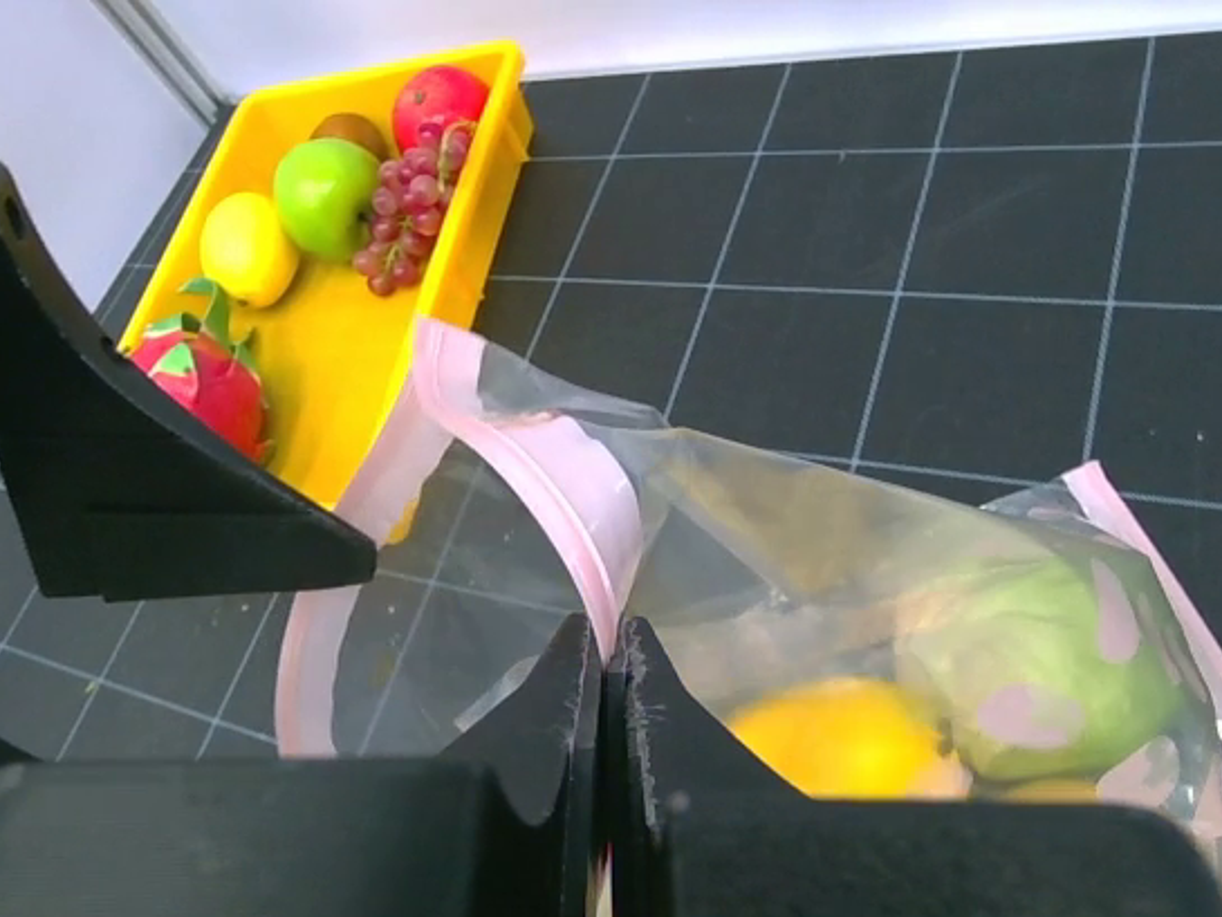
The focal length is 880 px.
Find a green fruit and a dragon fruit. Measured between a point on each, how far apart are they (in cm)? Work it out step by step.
Green fruit: pixel (328, 180), depth ≈ 58.0 cm
Dragon fruit: pixel (187, 353), depth ≈ 51.1 cm
Gap in the image plane ≈ 14.2 cm
Depth gap = 58.0 - 51.1 = 6.9 cm
Straight-line distance = √(gap in the image plane² + depth gap²) = √(14.2² + 6.9²) = 15.8 cm
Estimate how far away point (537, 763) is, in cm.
8.5
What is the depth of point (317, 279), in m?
0.642
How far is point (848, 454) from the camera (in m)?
0.446
